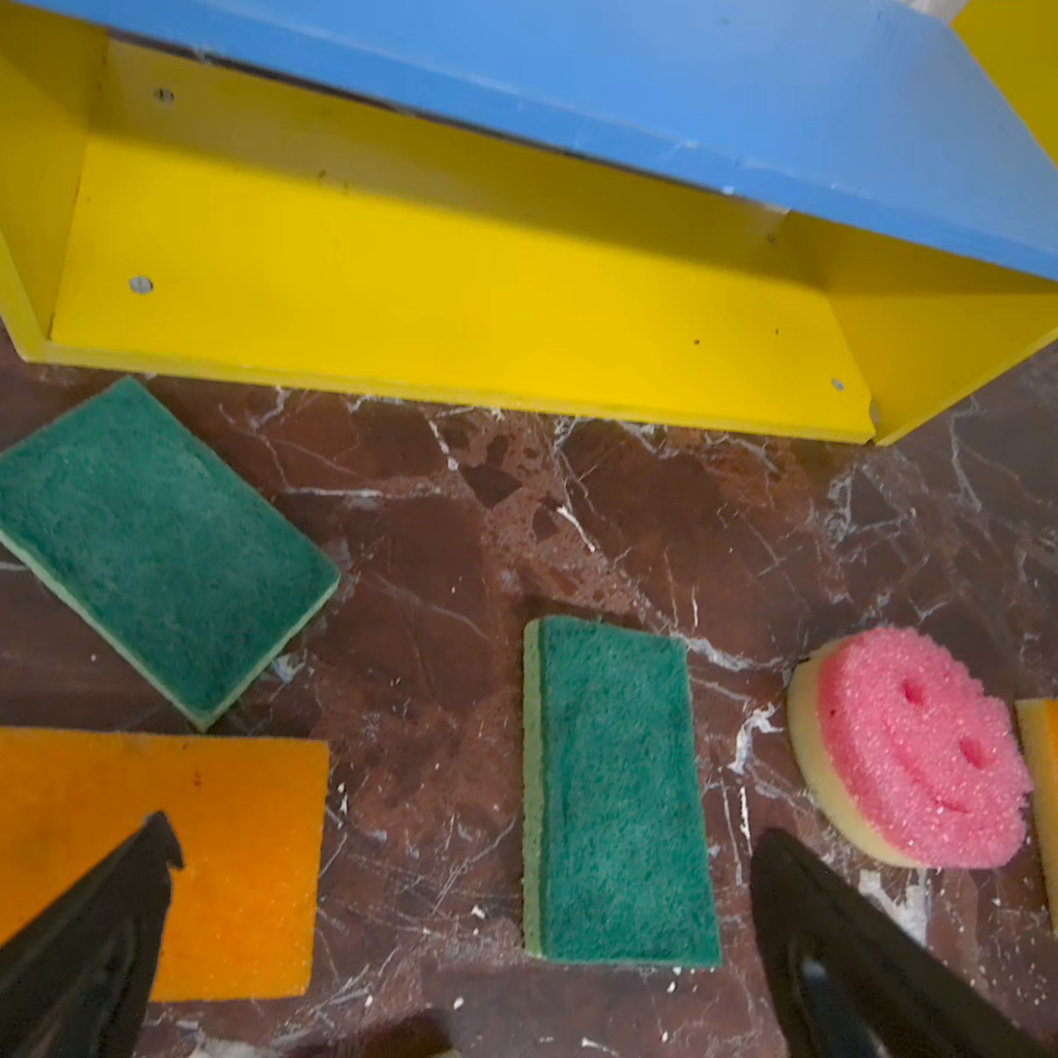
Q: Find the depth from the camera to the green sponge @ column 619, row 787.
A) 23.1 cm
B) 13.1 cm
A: A
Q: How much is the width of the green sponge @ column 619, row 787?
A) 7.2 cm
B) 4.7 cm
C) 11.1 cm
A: A
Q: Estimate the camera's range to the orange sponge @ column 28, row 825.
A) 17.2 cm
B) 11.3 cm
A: A
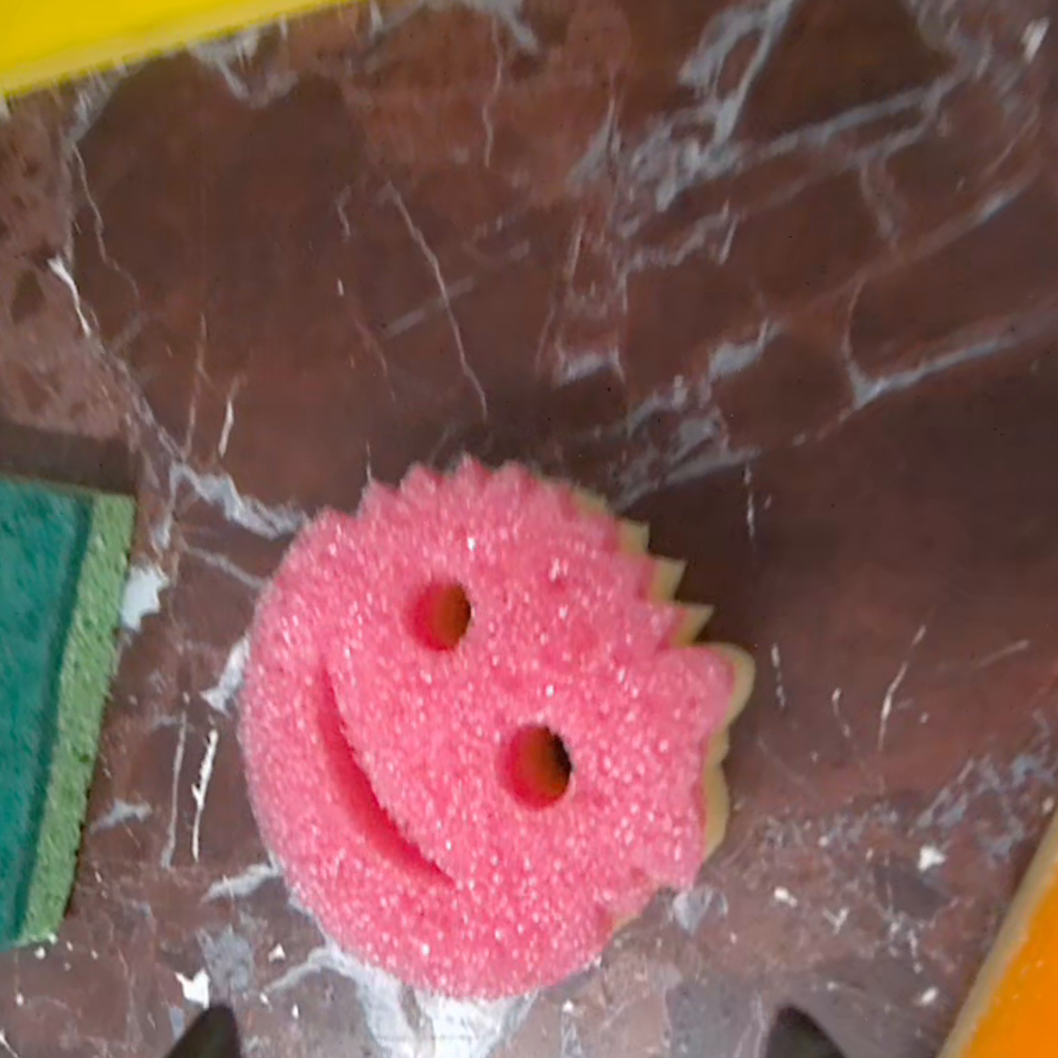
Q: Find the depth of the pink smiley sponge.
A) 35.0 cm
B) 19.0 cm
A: B
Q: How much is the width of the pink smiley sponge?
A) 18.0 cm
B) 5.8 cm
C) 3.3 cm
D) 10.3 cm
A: D
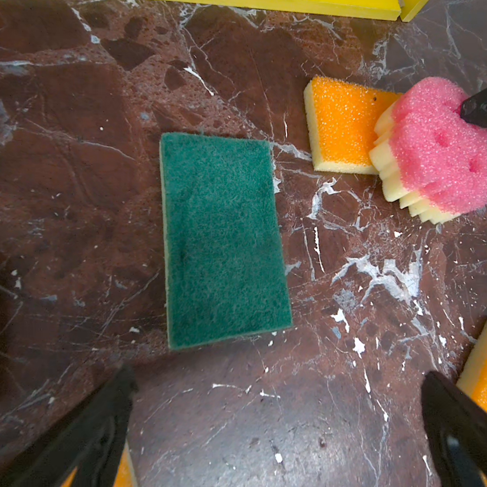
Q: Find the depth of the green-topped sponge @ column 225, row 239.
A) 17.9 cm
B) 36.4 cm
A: A
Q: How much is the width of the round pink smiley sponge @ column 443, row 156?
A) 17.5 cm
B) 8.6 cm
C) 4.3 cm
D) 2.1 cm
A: B
